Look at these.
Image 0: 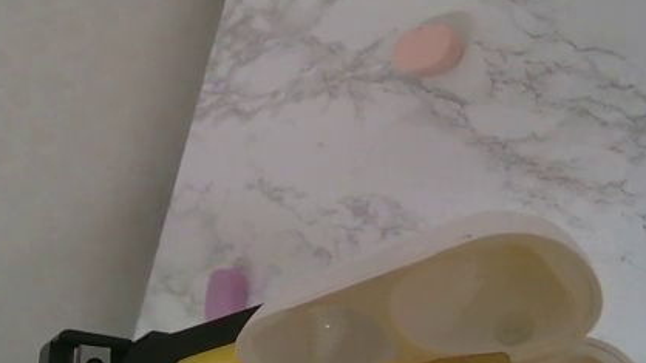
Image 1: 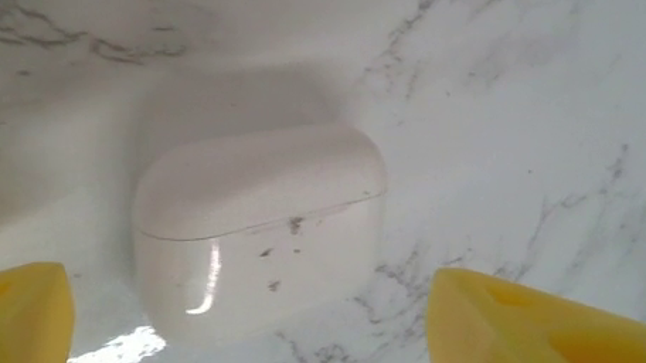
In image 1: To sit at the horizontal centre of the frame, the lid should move right.
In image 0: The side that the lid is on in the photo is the right.
